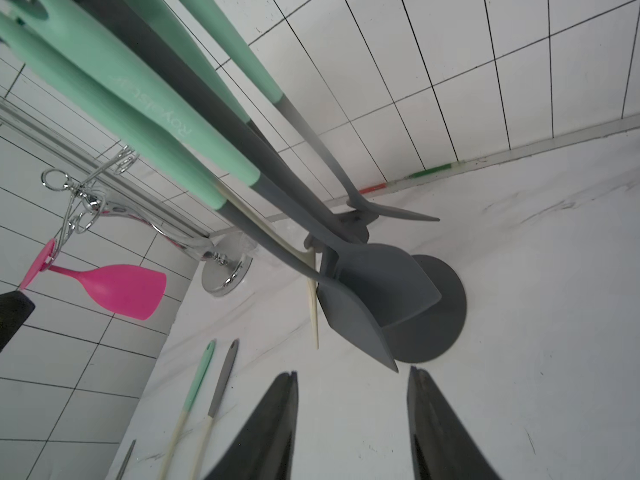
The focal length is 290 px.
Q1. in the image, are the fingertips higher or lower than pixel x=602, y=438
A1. Higher

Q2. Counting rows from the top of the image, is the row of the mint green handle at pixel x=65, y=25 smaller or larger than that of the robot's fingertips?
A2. Smaller

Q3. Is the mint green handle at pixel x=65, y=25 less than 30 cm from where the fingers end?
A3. Yes

